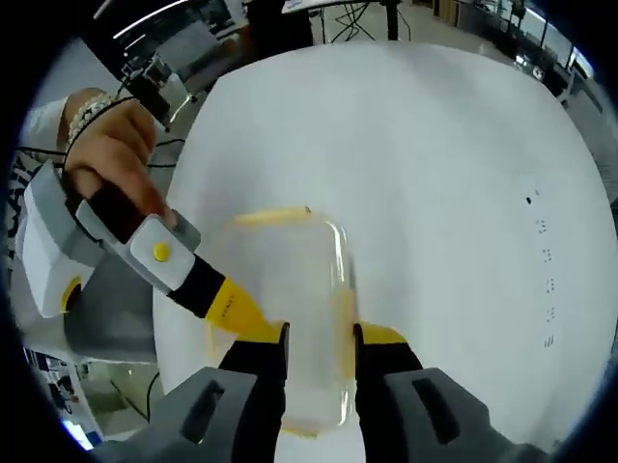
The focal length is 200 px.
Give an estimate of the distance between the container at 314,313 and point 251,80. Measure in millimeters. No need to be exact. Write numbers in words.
Four hundred ninety-three millimetres.
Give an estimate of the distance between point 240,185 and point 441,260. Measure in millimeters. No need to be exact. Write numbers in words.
Two hundred sixty-four millimetres.
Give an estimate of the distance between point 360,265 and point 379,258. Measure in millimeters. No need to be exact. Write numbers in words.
Twenty millimetres.
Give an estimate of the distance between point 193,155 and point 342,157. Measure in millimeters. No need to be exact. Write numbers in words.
Two hundred seventy-eight millimetres.
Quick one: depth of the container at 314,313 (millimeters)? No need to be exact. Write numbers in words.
One hundred ninety-six millimetres.
